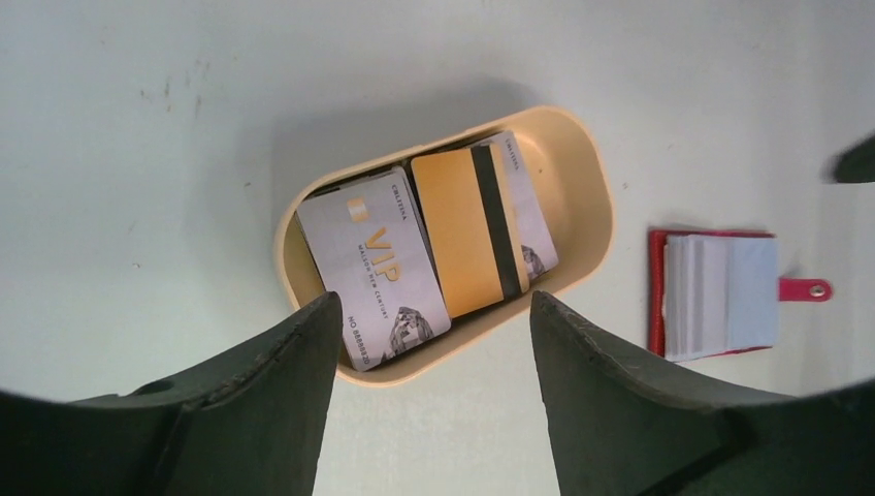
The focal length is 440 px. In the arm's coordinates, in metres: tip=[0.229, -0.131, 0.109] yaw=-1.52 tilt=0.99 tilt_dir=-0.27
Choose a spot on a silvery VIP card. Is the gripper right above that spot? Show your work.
Silvery VIP card: pixel (377, 271)
Going straight down, the gripper lands at: (370, 291)
Offset right in the image ≈ 0.004 m
Offset up in the image ≈ 0.010 m
Image right, in the arm's axes = (cos(yaw), sin(yaw)) = (cos(-1.52), sin(-1.52)) = (0.051, -0.999)
Image up, in the arm's axes = (-sin(yaw), cos(yaw)) = (0.999, 0.051)
Move = offset right × image right + offset up × image up = 0.004 × (0.051, -0.999) + 0.010 × (0.999, 0.051) = (0.010, -0.003) m
Goal = tip + move = (0.229, -0.131) + (0.010, -0.003) = (0.239, -0.134) m
Length of the move = √(0.010² + (-0.003)²) = 0.010 m
Lined up (within 0.02 m)? 0.010 < 0.02, so yes
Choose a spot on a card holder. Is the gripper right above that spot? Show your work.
Card holder: pixel (717, 295)
Going straight down, the gripper lands at: (370, 291)
Offset right in the image ≈ 0.289 m
Offset up in the image ≈ -0.012 m
Image right, in the arm's axes = (cos(yaw), sin(yaw)) = (cos(-1.52), sin(-1.52)) = (0.051, -0.999)
Image up, in the arm's axes = (-sin(yaw), cos(yaw)) = (0.999, 0.051)
Move = offset right × image right + offset up × image up = 0.289 × (0.051, -0.999) + (-0.012) × (0.999, 0.051) = (0.003, -0.289) m
Goal = tip + move = (0.229, -0.131) + (0.003, -0.289) = (0.232, -0.420) m
Length of the move = √(0.003² + (-0.289)²) = 0.289 m
Lined up (within 0.02 m)? 0.289 ≥ 0.02, so no
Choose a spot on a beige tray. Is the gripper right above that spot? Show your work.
Beige tray: pixel (590, 196)
Going straight down, the gripper lands at: (370, 291)
Offset right in the image ≈ 0.138 m
Offset up in the image ≈ 0.054 m
Image right, in the arm's axes = (cos(yaw), sin(yaw)) = (cos(-1.52), sin(-1.52)) = (0.051, -0.999)
Image up, in the arm's axes = (-sin(yaw), cos(yaw)) = (0.999, 0.051)
Move = offset right × image right + offset up × image up = 0.138 × (0.051, -0.999) + 0.054 × (0.999, 0.051) = (0.061, -0.135) m
Goal = tip + move = (0.229, -0.131) + (0.061, -0.135) = (0.290, -0.266) m
Length of the move = √(0.061² + (-0.135)²) = 0.148 m
Lined up (within 0.02 m)? 0.148 ≥ 0.02, so no
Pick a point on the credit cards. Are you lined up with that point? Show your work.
Credit cards: pixel (470, 233)
Going straight down, the gripper lands at: (370, 291)
Offset right in the image ≈ 0.055 m
Offset up in the image ≈ 0.030 m
Image right, in the arm's axes = (cos(yaw), sin(yaw)) = (cos(-1.52), sin(-1.52)) = (0.051, -0.999)
Image up, in the arm's axes = (-sin(yaw), cos(yaw)) = (0.999, 0.051)
Move = offset right × image right + offset up × image up = 0.055 × (0.051, -0.999) + 0.030 × (0.999, 0.051) = (0.033, -0.053) m
Goal = tip + move = (0.229, -0.131) + (0.033, -0.053) = (0.262, -0.184) m
Length of the move = √(0.033² + (-0.053)²) = 0.062 m
Lined up (within 0.02 m)? 0.062 ≥ 0.02, so no
